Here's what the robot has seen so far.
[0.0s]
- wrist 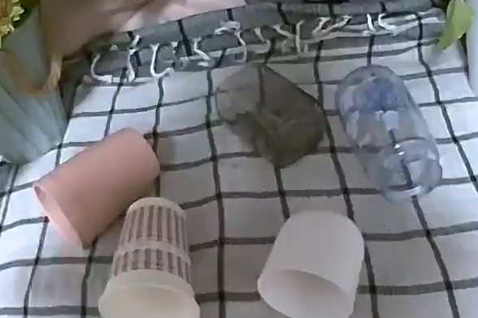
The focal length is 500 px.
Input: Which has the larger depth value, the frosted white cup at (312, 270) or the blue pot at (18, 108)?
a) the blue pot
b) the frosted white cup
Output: a)
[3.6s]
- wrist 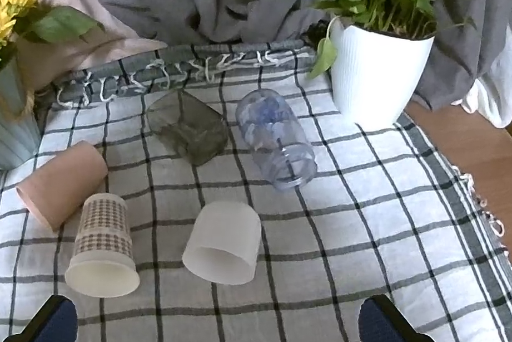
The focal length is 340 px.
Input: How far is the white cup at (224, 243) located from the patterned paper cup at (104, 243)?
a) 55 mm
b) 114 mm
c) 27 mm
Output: b)
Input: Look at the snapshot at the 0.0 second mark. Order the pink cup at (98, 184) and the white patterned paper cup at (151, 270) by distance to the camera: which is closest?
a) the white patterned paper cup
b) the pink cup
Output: a)
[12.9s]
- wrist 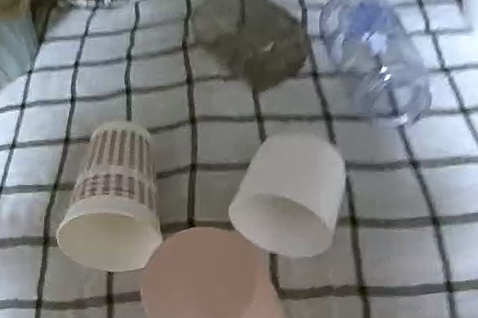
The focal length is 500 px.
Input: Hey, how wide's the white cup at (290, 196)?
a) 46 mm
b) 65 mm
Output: b)
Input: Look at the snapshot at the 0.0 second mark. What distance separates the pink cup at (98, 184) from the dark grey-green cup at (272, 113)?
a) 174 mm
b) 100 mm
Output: a)
